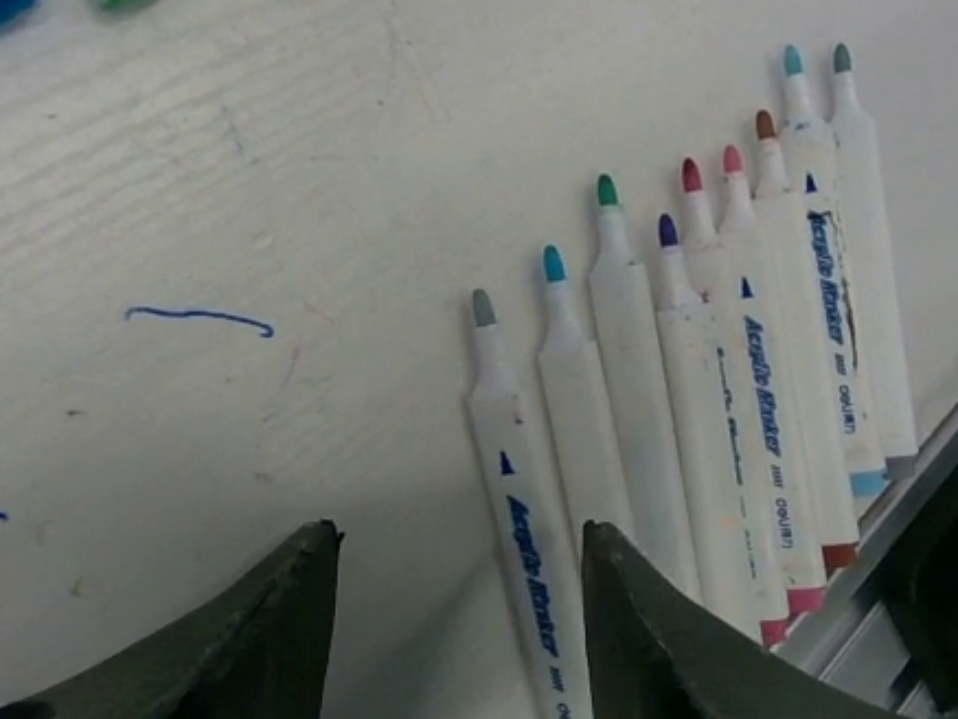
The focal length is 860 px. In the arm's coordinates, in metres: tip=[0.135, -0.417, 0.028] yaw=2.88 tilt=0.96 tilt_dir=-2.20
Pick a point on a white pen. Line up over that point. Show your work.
White pen: pixel (509, 428)
Spot straight below the gripper: (429, 530)
Gap right in the picture ≈ 0.018 m
Gap up in the picture ≈ 0.019 m
Picture right, in the arm's axes = (cos(yaw), sin(yaw)) = (cos(2.88), sin(2.88)) = (-0.966, 0.259)
Picture up, in the arm's axes = (-sin(yaw), cos(yaw)) = (-0.259, -0.966)
Move = gap right × picture right + gap up × picture up = 0.018 × (-0.966, 0.259) + 0.019 × (-0.259, -0.966) = (-0.022, -0.014) m
Goal = tip + move = (0.135, -0.417) + (-0.022, -0.014) = (0.113, -0.431) m
Length of the move = √((-0.022)² + (-0.014)²) = 0.026 m
Lined up before the move (within 0.02 m)? 0.026 ≥ 0.02, so no
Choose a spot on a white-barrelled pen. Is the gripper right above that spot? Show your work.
White-barrelled pen: pixel (621, 294)
Spot straight below the gripper: (429, 530)
Gap right in the picture ≈ 0.042 m
Gap up in the picture ≈ 0.048 m
Picture right, in the arm's axes = (cos(yaw), sin(yaw)) = (cos(2.88), sin(2.88)) = (-0.966, 0.259)
Picture up, in the arm's axes = (-sin(yaw), cos(yaw)) = (-0.259, -0.966)
Move = gap right × picture right + gap up × picture up = 0.042 × (-0.966, 0.259) + 0.048 × (-0.259, -0.966) = (-0.053, -0.035) m
Goal = tip + move = (0.135, -0.417) + (-0.053, -0.035) = (0.082, -0.452) m
Length of the move = √((-0.053)² + (-0.035)²) = 0.064 m
Lined up (within 0.02 m)? 0.064 ≥ 0.02, so no
